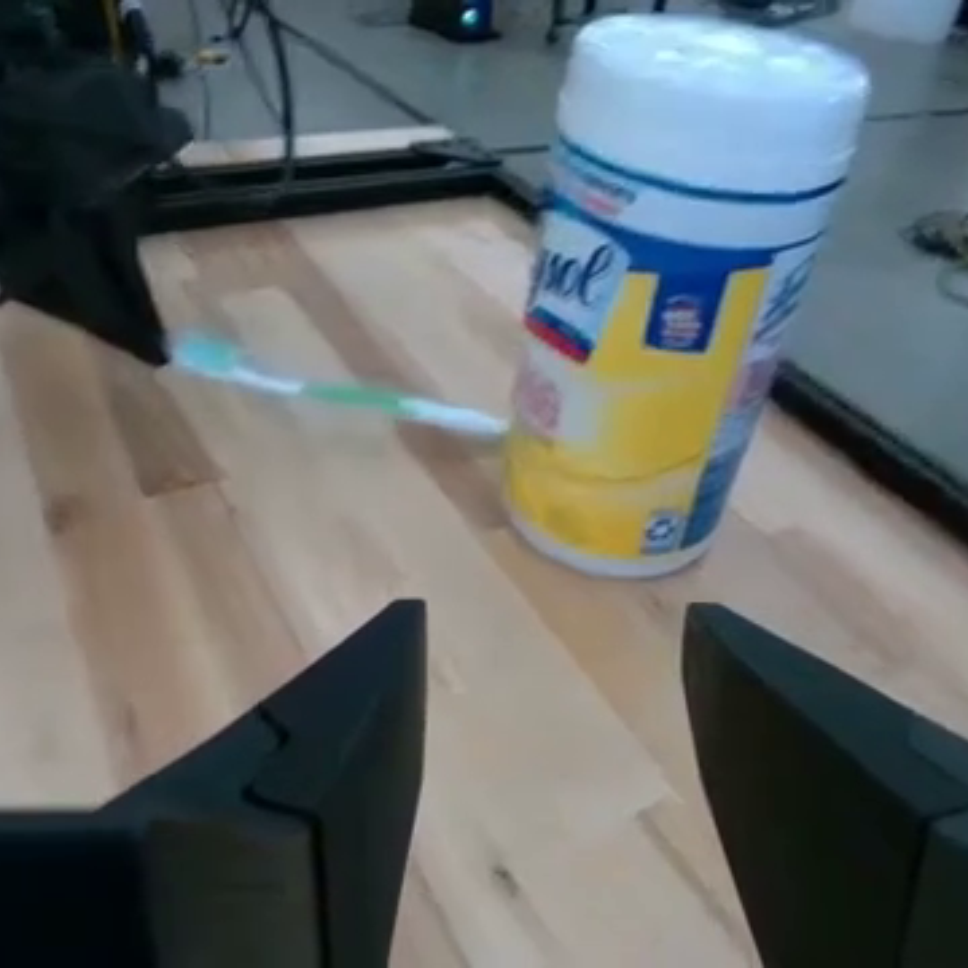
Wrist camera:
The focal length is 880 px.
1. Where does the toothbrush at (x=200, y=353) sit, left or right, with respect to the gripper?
left
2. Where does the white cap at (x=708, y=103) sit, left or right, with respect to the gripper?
right
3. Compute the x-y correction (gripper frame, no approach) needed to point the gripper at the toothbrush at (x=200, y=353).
16.9 centimeters to the left, 5.0 centimeters down
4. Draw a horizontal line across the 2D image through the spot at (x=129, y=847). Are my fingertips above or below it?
above
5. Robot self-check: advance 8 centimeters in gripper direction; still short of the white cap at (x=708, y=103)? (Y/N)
Y
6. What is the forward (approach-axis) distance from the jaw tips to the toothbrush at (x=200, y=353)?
around 40.6 centimeters
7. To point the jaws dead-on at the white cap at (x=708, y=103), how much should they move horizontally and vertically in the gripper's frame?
6.3 centimeters to the right, 7.2 centimeters up
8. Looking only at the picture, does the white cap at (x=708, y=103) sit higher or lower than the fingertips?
higher
